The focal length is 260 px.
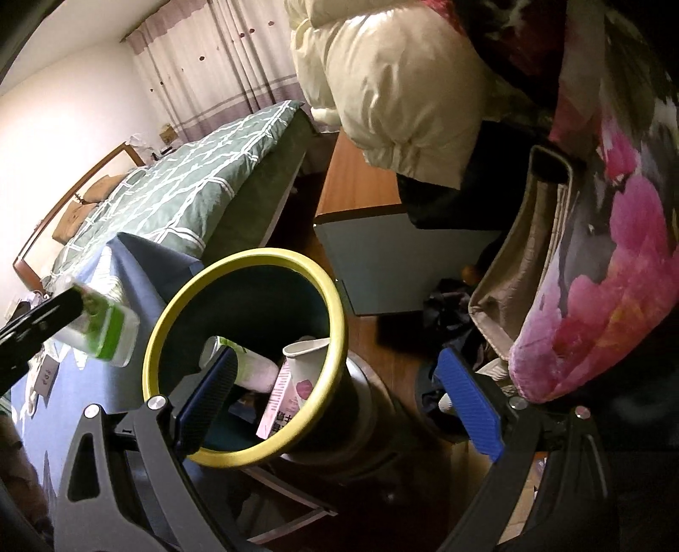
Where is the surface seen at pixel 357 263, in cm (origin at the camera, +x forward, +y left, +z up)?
(61.1, -4.8, 3.5)

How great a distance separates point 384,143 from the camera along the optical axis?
16.1 cm

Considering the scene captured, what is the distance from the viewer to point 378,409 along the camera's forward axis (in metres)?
0.420

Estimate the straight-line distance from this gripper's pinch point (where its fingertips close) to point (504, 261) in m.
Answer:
0.144

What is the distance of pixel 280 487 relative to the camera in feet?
1.469

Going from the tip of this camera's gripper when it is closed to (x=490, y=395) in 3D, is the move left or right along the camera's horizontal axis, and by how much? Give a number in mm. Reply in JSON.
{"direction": "right", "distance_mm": 50}

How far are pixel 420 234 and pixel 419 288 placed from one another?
0.595ft

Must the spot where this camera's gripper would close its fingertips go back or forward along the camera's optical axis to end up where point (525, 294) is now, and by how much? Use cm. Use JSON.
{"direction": "forward", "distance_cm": 2.5}

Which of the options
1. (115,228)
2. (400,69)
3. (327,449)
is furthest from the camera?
(115,228)

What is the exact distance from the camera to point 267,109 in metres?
1.669

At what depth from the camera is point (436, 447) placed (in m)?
0.627

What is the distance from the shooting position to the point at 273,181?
4.132 ft

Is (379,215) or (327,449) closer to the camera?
(327,449)

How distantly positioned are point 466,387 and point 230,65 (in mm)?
3211

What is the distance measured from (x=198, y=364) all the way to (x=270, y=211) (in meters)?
1.025

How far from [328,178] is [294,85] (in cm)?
233.9

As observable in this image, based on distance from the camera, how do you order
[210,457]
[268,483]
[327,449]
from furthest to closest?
[268,483]
[327,449]
[210,457]

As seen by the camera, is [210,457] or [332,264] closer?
[210,457]

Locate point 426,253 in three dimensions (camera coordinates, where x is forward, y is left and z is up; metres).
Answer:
(0.557, -0.200, 0.054)

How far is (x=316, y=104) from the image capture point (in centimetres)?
23.6

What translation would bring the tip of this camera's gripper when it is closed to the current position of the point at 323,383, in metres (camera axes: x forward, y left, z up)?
(0.043, 0.011, -0.038)

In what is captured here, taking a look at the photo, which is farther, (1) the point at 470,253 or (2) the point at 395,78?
(1) the point at 470,253

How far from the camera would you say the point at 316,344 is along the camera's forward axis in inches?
11.58

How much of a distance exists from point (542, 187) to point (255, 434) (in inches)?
16.25

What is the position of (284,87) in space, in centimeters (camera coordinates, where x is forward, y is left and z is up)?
(215.2, 54.5, 198.9)

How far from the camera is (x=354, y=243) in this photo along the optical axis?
565 mm

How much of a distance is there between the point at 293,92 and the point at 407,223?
100.61 inches
